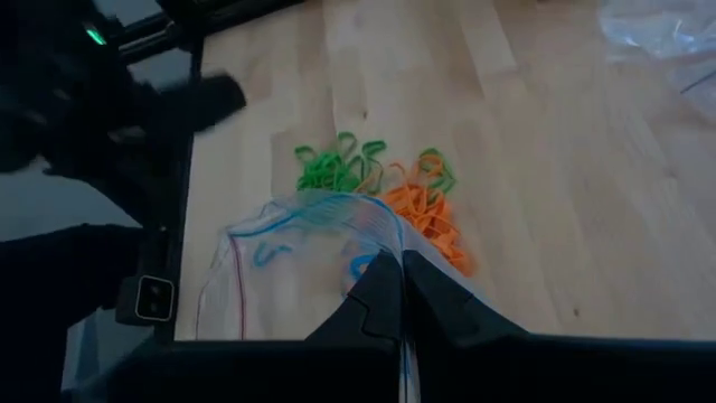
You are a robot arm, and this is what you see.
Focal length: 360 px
Which is closest to the camera between the point at (577, 50) and the point at (643, 297)? It's the point at (643, 297).
I'd like to know how much farther the point at (227, 71) is than the point at (549, 206) from where the camera is. Depth difference is 20.1 centimetres.
Is the distance from the camera to the point at (36, 93) greater than the distance to the point at (366, 55)? No.
How far does the camera sit from the point at (679, 54)? Roughly 34.6 centimetres from the viewpoint.
What is the direct line distance between the point at (577, 50) and the point at (679, 54)? They're about 8.6 centimetres apart.
